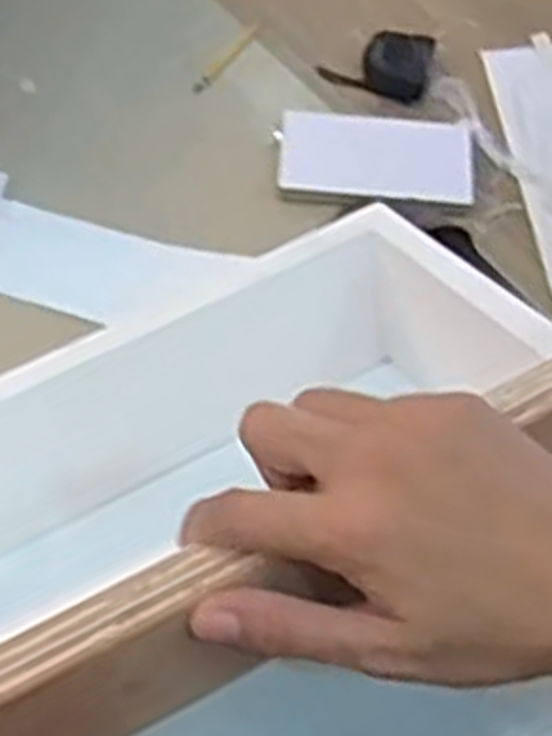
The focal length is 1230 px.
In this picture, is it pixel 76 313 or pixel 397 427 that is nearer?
pixel 397 427

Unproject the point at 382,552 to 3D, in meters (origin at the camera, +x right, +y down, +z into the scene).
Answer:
(0.032, 0.056, 0.378)

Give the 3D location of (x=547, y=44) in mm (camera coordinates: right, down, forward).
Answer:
(339, -408, 1557)

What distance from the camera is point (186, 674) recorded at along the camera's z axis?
410 millimetres

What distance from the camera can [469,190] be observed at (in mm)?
1433

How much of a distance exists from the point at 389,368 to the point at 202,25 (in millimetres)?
900

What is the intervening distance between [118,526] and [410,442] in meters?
0.39

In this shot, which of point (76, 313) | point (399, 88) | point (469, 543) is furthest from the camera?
point (399, 88)

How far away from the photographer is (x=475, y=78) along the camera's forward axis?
5.092ft

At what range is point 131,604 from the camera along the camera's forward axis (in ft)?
1.30

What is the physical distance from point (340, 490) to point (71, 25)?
124.2 cm

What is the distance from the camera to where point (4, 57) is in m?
1.48

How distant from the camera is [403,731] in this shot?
53.5cm

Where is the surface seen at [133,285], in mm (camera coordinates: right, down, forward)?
(-156, -90, 1326)

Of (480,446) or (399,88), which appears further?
(399,88)

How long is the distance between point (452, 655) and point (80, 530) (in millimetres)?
413

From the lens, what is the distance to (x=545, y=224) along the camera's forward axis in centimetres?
144.8

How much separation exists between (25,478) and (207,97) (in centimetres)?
87.7

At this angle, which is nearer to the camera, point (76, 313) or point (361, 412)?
point (361, 412)

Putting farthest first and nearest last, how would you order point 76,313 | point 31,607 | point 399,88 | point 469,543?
point 399,88, point 76,313, point 31,607, point 469,543

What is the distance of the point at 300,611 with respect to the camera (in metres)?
0.39

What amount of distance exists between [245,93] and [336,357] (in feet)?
2.74

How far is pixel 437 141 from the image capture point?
4.727ft
